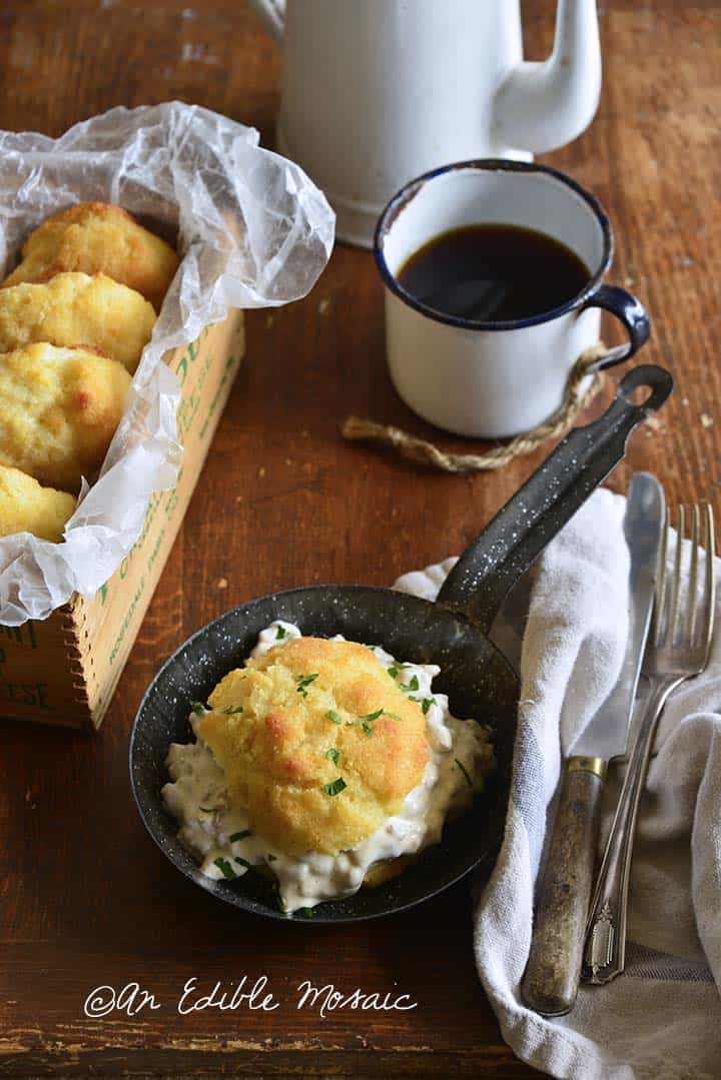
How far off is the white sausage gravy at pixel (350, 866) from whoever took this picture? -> It's 68.1 cm away.
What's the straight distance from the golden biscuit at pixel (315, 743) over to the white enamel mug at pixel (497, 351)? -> The distance is about 20.0 cm.
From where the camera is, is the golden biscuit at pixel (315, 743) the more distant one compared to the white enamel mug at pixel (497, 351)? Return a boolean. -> false
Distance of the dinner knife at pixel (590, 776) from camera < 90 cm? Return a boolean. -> true
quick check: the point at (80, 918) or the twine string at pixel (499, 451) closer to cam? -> Should be the point at (80, 918).
